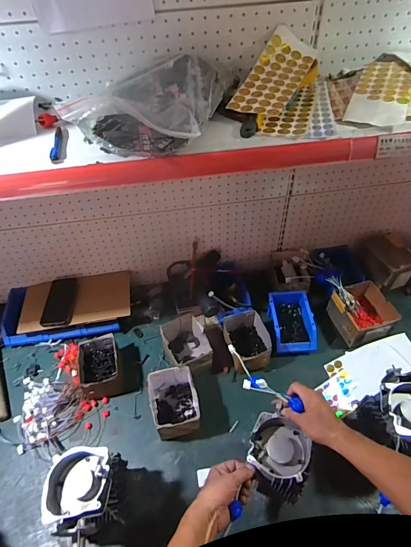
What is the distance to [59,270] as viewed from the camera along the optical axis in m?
1.09

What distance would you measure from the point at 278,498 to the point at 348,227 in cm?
81.6

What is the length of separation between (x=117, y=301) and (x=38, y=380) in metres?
0.31

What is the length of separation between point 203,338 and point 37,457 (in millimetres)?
514

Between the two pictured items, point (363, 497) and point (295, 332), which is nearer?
point (363, 497)

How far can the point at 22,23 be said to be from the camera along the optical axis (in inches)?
24.79

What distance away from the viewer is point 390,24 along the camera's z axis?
0.72m

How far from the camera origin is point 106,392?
929 millimetres

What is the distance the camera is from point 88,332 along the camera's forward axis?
1.05 metres

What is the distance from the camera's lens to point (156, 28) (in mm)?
662

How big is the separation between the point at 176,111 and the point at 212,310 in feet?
1.98

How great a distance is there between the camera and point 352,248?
3.902 feet

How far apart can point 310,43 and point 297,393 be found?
0.72 metres

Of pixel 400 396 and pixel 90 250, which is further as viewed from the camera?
pixel 90 250

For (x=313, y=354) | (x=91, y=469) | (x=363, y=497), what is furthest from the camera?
(x=313, y=354)

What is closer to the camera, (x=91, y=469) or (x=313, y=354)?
(x=91, y=469)

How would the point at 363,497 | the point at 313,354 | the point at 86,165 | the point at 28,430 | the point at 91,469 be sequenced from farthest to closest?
1. the point at 313,354
2. the point at 28,430
3. the point at 363,497
4. the point at 91,469
5. the point at 86,165

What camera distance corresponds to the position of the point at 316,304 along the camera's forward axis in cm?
112.1

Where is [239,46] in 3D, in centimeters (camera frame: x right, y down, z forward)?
(7.1, -46.9, 71.4)

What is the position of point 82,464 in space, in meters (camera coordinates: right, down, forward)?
(-0.242, 0.378, 0.681)

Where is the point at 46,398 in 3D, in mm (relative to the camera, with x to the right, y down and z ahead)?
(-428, 338, 932)

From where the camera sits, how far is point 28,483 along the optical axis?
814 mm

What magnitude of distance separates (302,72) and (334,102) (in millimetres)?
89
